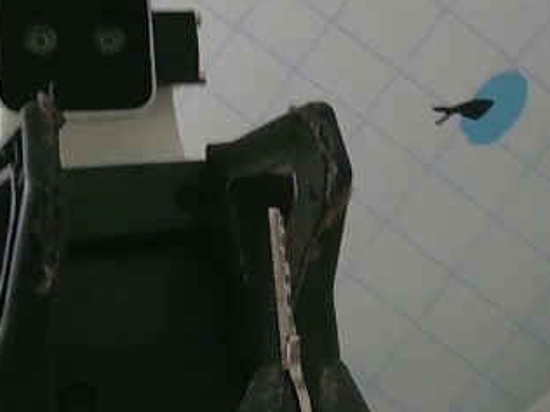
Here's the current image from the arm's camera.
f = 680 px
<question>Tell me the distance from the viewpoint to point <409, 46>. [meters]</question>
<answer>~0.664 m.</answer>
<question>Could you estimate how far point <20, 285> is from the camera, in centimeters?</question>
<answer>~10.9 cm.</answer>
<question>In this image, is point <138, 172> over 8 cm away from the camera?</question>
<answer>Yes.</answer>
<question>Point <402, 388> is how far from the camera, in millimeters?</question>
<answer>~717 mm.</answer>
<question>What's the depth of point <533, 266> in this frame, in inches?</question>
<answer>~27.5 in.</answer>
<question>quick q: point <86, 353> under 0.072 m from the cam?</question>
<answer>No.</answer>
